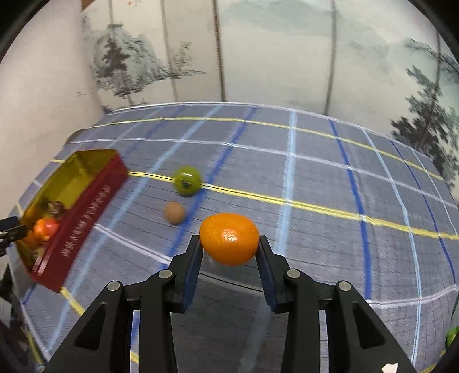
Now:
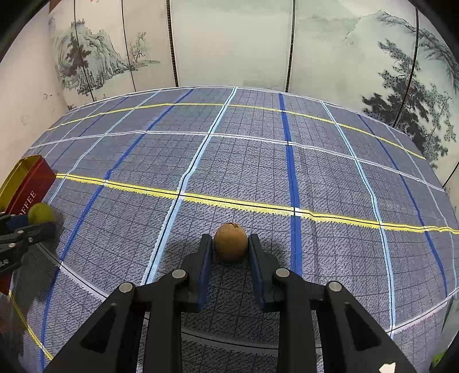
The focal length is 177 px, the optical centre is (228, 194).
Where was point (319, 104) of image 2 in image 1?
[361, 131]
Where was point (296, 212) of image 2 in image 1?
[362, 218]
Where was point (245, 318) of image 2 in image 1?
hidden
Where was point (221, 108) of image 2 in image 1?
[290, 130]
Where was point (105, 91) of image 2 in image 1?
[144, 95]
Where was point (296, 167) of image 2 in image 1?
[355, 186]
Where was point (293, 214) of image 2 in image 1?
[361, 219]
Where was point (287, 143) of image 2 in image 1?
[346, 166]
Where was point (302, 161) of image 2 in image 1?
[358, 181]
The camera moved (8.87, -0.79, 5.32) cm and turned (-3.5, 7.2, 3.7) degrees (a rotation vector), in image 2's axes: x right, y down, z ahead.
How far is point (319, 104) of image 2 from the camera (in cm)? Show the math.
Match in image 1: (361, 131)
Lens distortion: too large to triangulate
Estimated depth ≈ 32.5 cm
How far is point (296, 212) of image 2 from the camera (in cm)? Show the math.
Match in image 1: (362, 218)
Lens distortion: too large to triangulate
Estimated depth ≈ 14.4 cm
